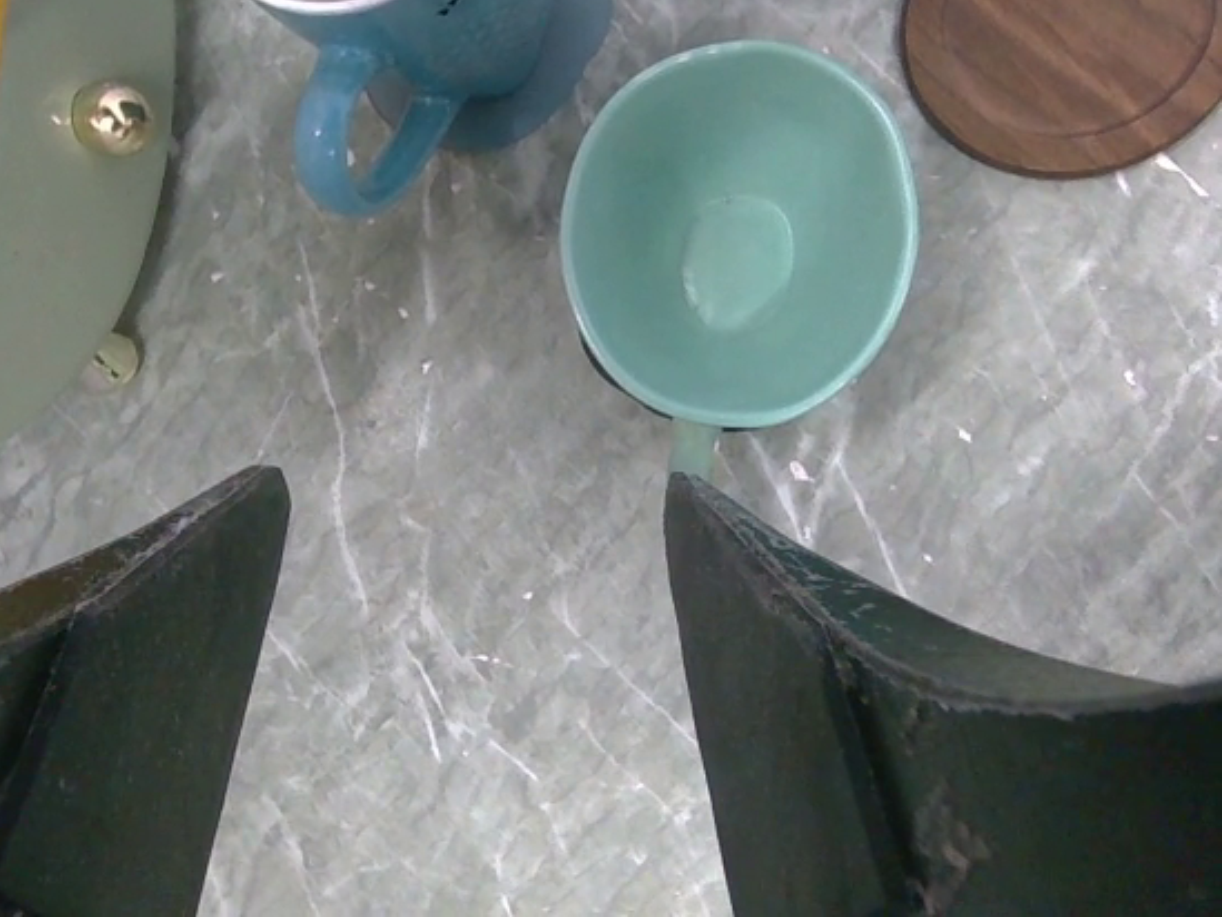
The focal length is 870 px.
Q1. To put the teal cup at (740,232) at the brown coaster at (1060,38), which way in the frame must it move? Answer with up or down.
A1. up

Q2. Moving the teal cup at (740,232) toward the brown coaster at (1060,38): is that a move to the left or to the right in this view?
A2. right

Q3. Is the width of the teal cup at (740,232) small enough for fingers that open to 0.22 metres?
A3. Yep.

